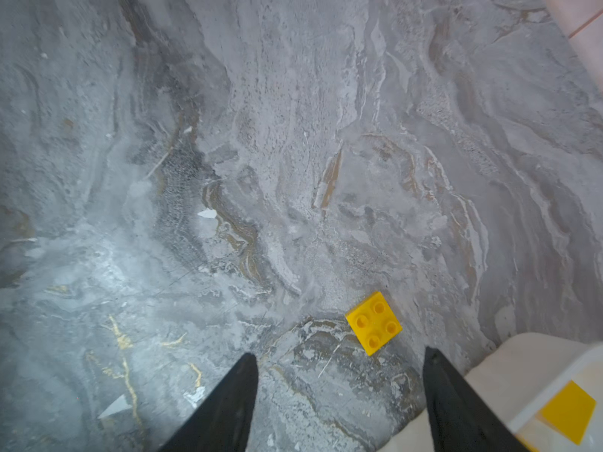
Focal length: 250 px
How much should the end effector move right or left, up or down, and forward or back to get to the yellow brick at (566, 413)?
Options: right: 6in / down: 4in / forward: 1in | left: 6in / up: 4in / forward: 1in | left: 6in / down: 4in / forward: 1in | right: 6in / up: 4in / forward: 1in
right: 6in / down: 4in / forward: 1in

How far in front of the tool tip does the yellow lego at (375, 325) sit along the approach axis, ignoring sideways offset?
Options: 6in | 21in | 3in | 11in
3in

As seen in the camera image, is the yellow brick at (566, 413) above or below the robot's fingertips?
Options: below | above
below

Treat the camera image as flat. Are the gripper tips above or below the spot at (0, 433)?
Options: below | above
above

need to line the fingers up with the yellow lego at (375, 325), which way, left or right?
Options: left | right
right

